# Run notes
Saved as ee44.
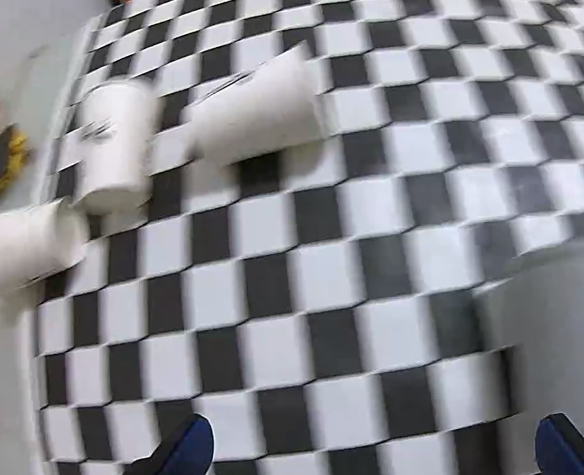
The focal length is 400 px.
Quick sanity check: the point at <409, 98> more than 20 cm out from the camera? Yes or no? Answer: Yes
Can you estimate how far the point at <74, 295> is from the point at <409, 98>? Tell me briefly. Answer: About 30.1 cm apart.
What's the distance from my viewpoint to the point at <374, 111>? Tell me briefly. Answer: 28.4 cm from the camera.
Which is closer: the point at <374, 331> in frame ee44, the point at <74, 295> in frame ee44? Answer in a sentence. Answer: The point at <374, 331> in frame ee44 is nearer the lens.
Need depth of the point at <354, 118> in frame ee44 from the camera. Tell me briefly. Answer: About 28.5 cm.
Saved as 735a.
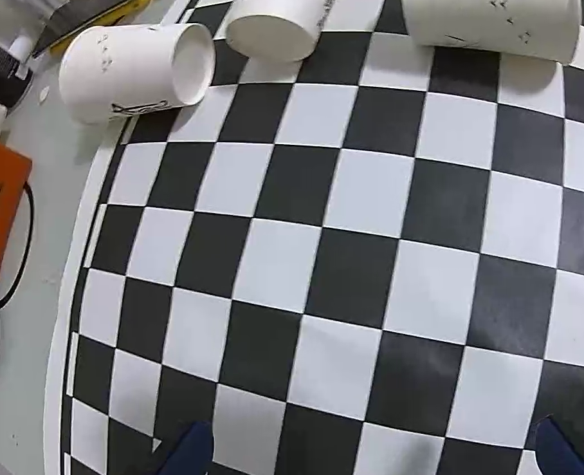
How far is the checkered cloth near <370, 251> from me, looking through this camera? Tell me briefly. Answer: Close to 18.9 cm.
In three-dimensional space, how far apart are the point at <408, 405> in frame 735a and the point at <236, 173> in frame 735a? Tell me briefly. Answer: Just about 15.5 cm.
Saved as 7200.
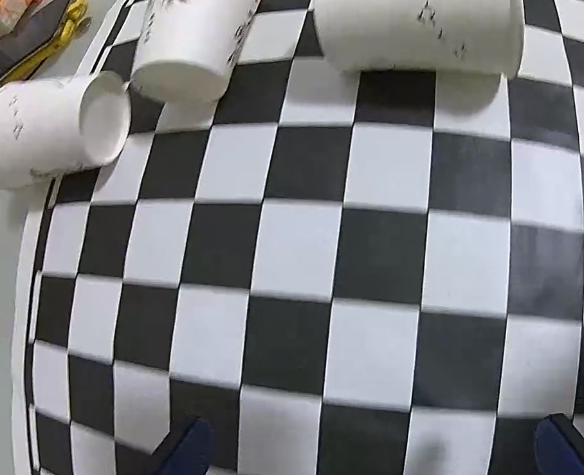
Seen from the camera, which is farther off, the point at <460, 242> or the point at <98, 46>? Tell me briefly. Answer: The point at <98, 46>, I'd say.
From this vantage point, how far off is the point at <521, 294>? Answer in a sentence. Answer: I'd say 15.3 cm.
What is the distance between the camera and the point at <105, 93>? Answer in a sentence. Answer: The camera is 21.0 cm from the point at <105, 93>.
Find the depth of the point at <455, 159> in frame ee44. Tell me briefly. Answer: Approximately 25.8 cm.
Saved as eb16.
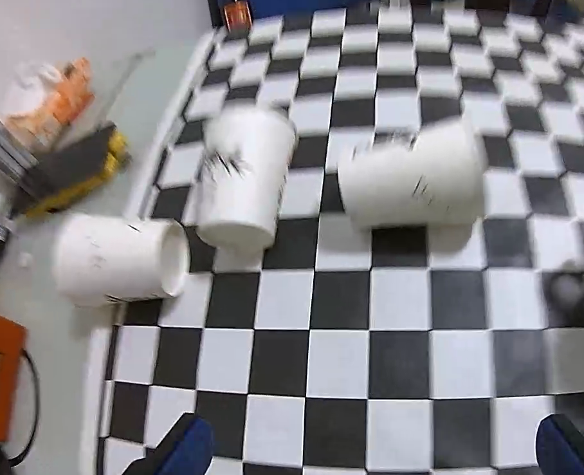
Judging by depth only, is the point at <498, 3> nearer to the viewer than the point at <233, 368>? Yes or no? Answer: No
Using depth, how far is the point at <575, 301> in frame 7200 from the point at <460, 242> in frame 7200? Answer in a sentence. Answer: I get 6.2 cm.
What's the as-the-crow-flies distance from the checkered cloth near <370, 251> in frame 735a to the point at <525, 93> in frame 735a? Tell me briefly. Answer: Close to 12.9 cm.
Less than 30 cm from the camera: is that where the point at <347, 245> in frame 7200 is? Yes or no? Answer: Yes
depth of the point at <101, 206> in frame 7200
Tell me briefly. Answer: About 22.4 cm from the camera.
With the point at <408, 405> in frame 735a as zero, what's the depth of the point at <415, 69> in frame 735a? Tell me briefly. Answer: Something like 4.5 cm.
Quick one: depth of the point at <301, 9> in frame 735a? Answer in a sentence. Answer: The camera is 19.5 cm from the point at <301, 9> in frame 735a.
